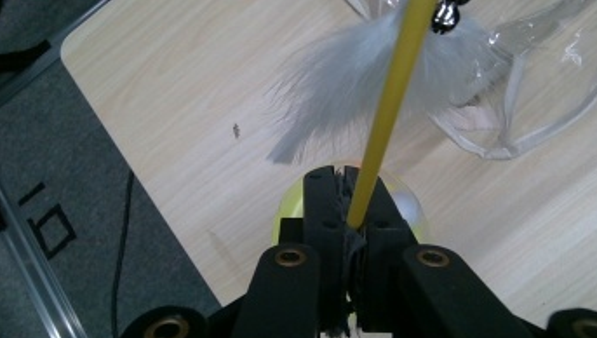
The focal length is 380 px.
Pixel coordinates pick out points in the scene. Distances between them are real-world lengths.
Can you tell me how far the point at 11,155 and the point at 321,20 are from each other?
3.918 ft

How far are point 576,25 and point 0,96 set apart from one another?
1469 mm

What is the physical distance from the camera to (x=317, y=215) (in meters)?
0.095

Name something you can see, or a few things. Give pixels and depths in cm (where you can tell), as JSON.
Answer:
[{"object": "feather", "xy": [329, 93]}, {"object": "yellow rod", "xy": [394, 101]}, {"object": "small metal bell", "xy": [449, 0]}, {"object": "pouch", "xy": [547, 75], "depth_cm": 34.3}]

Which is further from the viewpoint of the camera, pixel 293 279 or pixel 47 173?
pixel 47 173

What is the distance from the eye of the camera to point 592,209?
318mm

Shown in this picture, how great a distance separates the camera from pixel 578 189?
32.3 centimetres

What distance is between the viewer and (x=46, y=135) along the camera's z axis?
1.159 meters

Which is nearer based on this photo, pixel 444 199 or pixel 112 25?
pixel 444 199

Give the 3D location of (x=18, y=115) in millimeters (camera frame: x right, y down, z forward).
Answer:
(-868, -164, 1187)

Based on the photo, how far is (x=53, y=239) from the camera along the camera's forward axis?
1.098 meters

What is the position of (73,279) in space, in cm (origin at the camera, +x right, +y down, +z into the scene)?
(-63.7, 31.4, 107.1)

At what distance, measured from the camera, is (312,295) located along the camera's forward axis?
0.207 feet

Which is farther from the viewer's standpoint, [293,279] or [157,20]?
[157,20]

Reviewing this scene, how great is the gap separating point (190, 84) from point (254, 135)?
0.091 m

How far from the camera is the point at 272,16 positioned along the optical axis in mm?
398

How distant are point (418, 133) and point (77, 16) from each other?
126.0 centimetres

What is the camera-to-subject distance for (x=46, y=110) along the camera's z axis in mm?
1173
